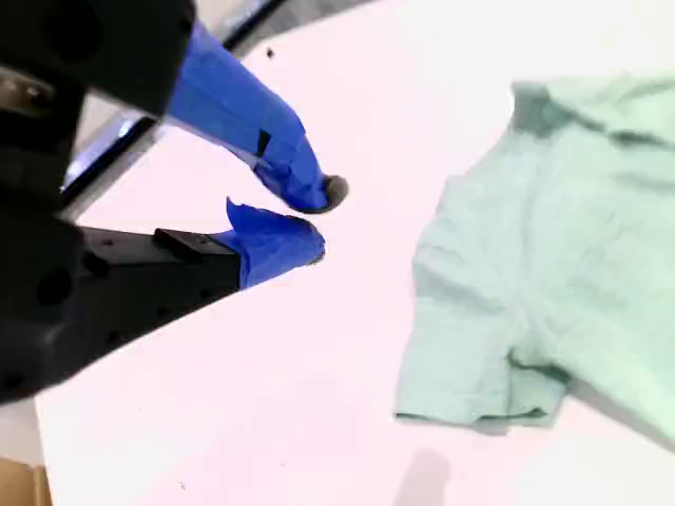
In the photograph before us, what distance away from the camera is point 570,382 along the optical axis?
16.9 centimetres

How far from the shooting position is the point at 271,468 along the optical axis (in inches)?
9.03
